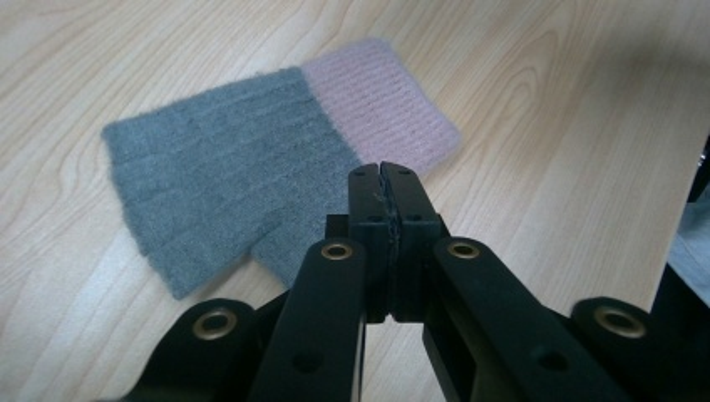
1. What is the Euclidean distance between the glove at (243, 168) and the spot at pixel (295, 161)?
around 1.0 in
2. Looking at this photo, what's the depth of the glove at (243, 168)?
around 6.8 in
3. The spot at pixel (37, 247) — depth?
around 6.2 in
